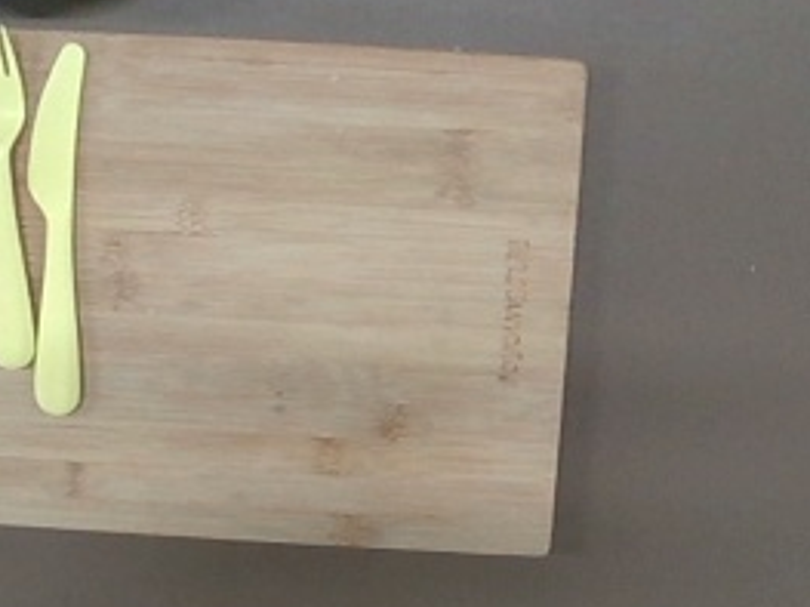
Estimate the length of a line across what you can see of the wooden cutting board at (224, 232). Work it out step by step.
True span ~ 23.4 cm
Opposite edges: (206, 534), (236, 42)
Span in pixels = sqrt((236 - 206)**2 + (534 - 42)**2) = 493 px
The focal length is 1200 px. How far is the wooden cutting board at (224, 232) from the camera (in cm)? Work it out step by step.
Depth = focal length * true span / span in pixels = 1200 * 23.4 / 493 = 57.0 cm
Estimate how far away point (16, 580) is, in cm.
59.3
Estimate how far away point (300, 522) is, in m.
0.576
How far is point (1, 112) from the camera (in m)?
0.542
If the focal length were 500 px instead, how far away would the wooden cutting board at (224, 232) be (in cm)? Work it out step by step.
Depth = focal length * true span / span in pixels = 500 * 23.4 / 493 = 23.7 cm
